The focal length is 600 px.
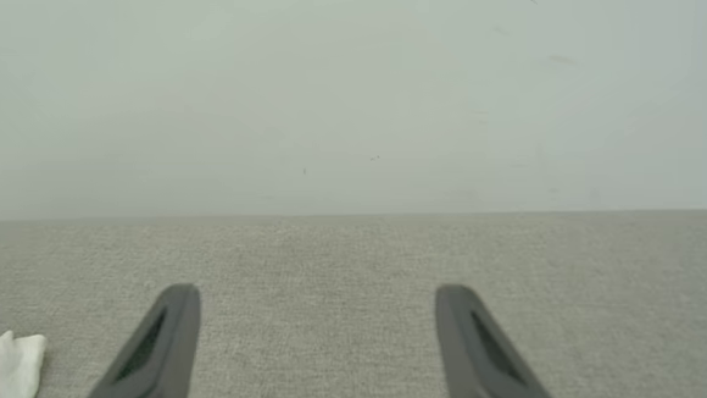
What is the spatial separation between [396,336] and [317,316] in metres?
0.04

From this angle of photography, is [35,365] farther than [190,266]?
No

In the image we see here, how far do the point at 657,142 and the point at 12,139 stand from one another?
0.64 m

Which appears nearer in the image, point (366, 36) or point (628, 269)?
point (628, 269)

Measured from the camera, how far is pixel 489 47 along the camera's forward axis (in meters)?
0.56

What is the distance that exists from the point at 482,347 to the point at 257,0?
510mm

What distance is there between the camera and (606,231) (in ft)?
1.32

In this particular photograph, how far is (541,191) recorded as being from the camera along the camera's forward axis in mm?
614

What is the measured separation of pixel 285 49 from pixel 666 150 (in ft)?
1.23

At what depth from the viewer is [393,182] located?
2.007 ft

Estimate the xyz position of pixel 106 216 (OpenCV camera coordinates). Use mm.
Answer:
(-271, 18, 633)

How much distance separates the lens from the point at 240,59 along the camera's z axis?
56.7cm

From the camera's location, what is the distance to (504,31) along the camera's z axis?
55.7 cm

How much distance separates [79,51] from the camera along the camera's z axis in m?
0.57

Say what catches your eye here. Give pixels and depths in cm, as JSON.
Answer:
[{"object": "pale wall", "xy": [312, 18], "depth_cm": 55.4}]

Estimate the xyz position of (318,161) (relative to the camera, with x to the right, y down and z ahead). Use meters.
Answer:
(-0.036, -0.037, 0.605)

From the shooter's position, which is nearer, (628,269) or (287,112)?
(628,269)

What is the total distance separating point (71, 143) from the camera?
60.1 centimetres
